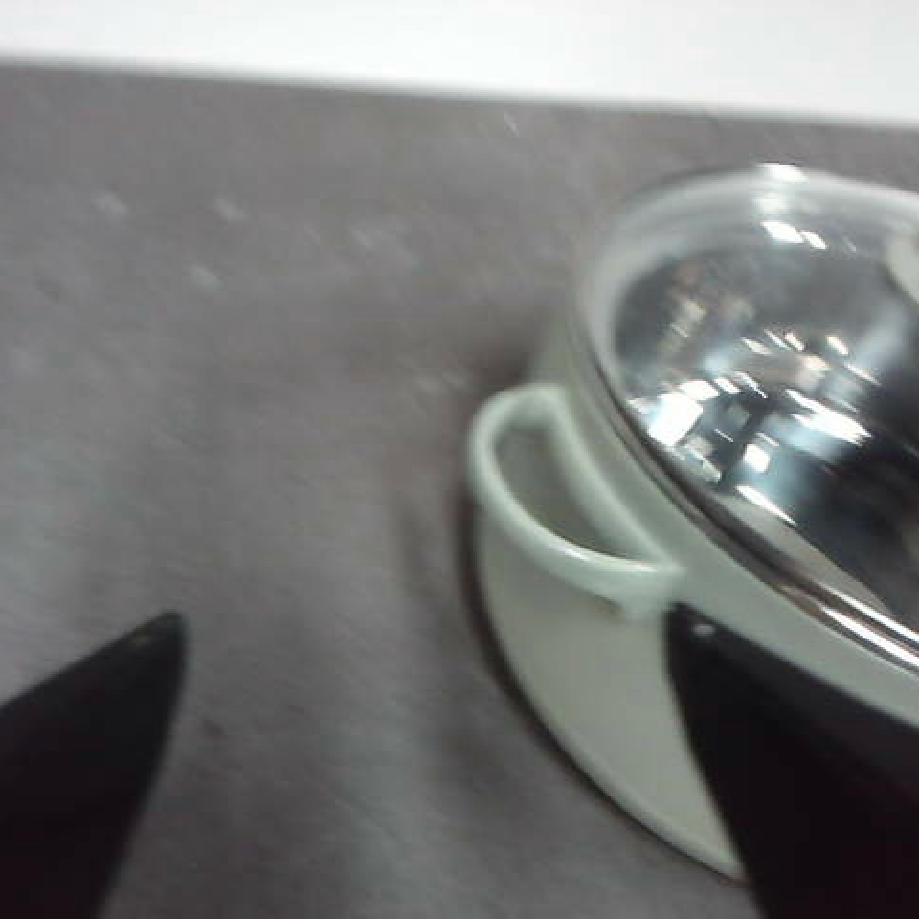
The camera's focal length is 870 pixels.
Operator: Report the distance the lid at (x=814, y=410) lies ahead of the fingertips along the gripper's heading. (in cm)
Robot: 25.3 cm.
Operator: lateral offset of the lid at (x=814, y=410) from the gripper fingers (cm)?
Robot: Right by 17.1 cm.
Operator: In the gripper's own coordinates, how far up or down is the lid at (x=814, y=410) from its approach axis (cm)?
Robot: Down by 4.2 cm.
